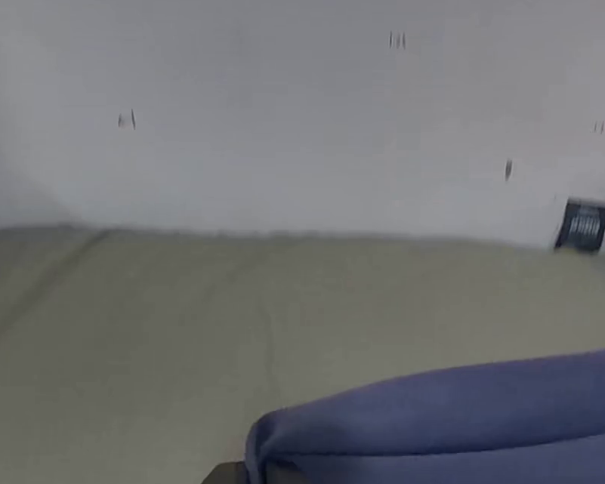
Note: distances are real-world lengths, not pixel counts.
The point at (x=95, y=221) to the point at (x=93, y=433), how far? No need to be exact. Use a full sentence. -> Between the point at (x=95, y=221) and the point at (x=93, y=433), the distance is 75cm.
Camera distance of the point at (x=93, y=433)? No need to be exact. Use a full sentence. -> The range from the camera to the point at (x=93, y=433) is 51cm.
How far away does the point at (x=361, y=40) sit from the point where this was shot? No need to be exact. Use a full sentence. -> The point at (x=361, y=40) lies at roughly 92cm from the camera.
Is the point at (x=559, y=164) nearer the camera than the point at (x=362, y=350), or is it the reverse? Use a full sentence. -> Between the point at (x=362, y=350) and the point at (x=559, y=164), the nearer to the camera turns out to be the point at (x=362, y=350).
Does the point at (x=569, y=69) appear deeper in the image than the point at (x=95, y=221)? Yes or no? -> no
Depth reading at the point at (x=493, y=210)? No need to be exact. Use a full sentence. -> The z-distance from the camera to the point at (x=493, y=210) is 111cm.
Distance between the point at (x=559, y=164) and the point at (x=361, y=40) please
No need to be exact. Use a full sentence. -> A straight line from the point at (x=559, y=164) to the point at (x=361, y=40) would be 62cm long.
